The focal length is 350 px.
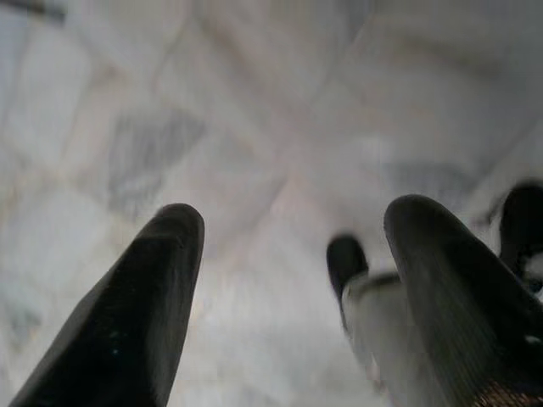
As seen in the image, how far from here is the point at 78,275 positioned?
72.2 centimetres

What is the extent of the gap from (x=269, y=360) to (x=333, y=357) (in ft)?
0.403

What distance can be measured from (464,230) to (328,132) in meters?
0.551

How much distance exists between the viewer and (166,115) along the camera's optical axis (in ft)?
2.158

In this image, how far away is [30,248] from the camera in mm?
741

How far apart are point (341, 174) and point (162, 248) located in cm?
56.9

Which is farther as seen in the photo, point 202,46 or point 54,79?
point 54,79

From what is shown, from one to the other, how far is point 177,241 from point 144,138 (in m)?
0.649

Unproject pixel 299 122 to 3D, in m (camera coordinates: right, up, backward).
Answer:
(0.045, 0.146, -0.622)

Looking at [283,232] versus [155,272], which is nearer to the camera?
[155,272]

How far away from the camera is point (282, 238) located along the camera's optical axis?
25.25 inches

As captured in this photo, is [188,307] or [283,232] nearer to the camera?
[188,307]

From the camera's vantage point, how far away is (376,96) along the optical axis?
23.93 inches

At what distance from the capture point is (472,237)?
0.081m

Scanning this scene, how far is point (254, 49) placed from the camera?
0.628m

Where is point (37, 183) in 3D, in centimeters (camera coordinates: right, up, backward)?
(-49.9, 4.2, -72.6)

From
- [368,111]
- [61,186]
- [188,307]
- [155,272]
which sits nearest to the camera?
[155,272]

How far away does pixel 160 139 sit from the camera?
66.2 cm

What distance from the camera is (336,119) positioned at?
61.5cm

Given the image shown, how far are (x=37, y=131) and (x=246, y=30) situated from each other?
1.605 ft

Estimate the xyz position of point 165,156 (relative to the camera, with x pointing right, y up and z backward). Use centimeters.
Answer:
(-20.9, 9.0, -66.3)

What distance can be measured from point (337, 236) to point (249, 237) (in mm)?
162

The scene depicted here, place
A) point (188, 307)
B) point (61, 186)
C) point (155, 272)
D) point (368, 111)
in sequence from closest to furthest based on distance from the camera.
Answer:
point (155, 272), point (188, 307), point (368, 111), point (61, 186)
